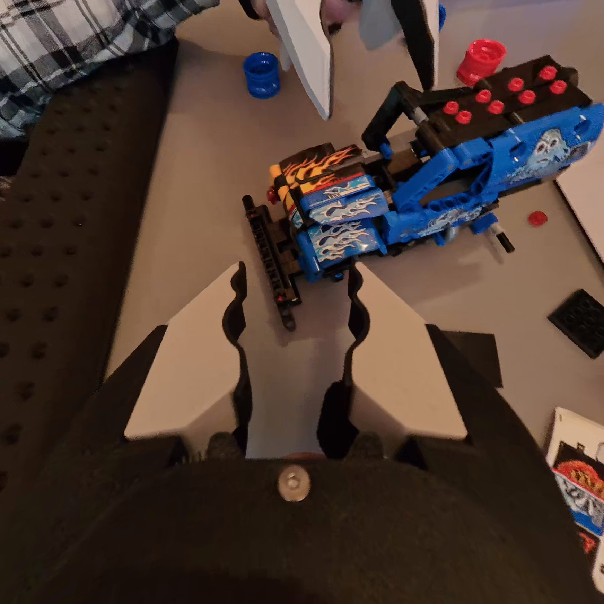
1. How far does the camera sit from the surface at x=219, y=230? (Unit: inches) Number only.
8.2
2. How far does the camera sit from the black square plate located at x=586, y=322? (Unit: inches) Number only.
7.1
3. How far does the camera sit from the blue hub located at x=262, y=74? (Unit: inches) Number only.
9.3
